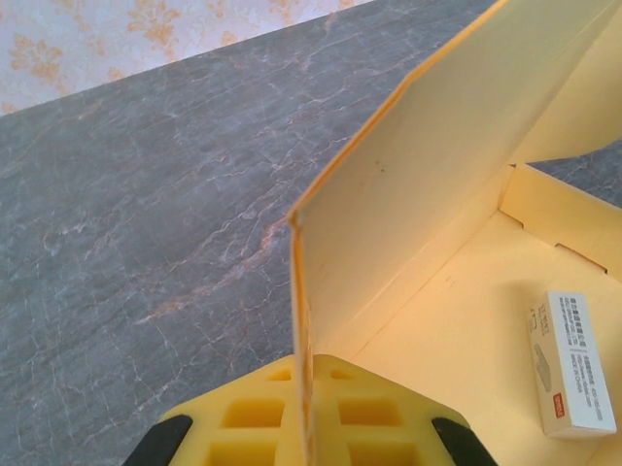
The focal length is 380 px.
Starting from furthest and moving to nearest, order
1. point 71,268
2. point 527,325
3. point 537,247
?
point 71,268, point 537,247, point 527,325

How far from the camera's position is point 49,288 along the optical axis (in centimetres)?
27.7

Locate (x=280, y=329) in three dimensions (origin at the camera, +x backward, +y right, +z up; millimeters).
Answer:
(-220, -15, -55)

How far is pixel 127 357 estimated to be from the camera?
0.23 metres

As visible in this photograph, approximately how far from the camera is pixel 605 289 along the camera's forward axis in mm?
190

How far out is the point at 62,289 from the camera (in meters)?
0.27

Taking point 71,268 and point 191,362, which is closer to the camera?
point 191,362

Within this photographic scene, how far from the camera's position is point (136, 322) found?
24.4 cm

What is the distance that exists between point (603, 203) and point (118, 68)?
1.591 feet

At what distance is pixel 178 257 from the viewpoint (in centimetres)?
26.7

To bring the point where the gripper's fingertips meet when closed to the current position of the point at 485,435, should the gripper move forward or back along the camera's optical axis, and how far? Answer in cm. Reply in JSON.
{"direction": "forward", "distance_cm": 7.3}

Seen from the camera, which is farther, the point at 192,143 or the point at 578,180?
the point at 192,143

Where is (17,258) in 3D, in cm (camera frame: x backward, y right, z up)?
(-30.2, -23.0, -2.0)

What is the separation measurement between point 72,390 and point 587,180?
33.7 centimetres

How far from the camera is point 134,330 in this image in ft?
0.79

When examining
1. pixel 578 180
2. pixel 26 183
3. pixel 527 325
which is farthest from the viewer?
pixel 26 183

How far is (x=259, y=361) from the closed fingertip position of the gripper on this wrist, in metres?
0.13

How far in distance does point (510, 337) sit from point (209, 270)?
7.12 inches

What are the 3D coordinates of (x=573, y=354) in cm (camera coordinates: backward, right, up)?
(-15.2, 10.8, -4.9)

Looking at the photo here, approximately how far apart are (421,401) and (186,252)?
0.23 m

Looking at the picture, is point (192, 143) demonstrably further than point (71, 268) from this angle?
Yes

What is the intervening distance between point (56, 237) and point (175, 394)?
181 mm

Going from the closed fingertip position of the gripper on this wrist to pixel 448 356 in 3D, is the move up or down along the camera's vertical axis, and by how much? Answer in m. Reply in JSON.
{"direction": "down", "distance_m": 0.026}

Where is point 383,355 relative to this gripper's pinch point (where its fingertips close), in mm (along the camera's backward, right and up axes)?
(-101, 38, -28)

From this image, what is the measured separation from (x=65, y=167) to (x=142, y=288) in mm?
183

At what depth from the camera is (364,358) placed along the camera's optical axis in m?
0.20

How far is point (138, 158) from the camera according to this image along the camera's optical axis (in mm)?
342
